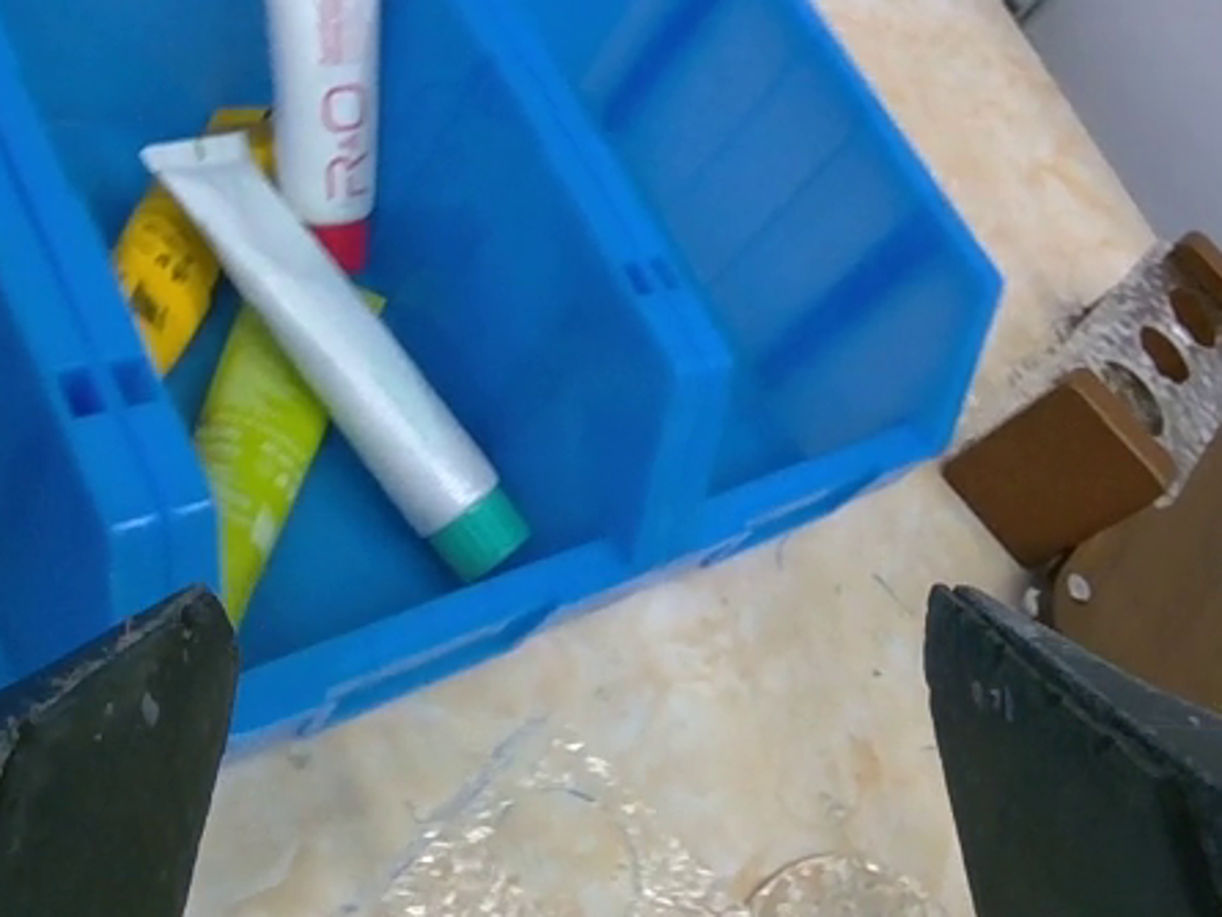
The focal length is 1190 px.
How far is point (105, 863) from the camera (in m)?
0.109
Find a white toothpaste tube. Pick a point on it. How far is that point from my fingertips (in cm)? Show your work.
Where the fingertips would meet: pixel (576, 615), depth ≈ 14.9 cm
White toothpaste tube: pixel (416, 448), depth ≈ 35.8 cm
Forward = object depth − fingertip depth = 35.8 − 14.9 = 20.9 cm
Right of the fingertips ≈ -4.8 cm
Down from the fingertips ≈ -2.3 cm
Total distance = √(forward² + right² + down²) = √(20.9² + (-4.8)² + (-2.3)²) = 21.6 cm
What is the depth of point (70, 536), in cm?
24.2
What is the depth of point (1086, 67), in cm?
84.4
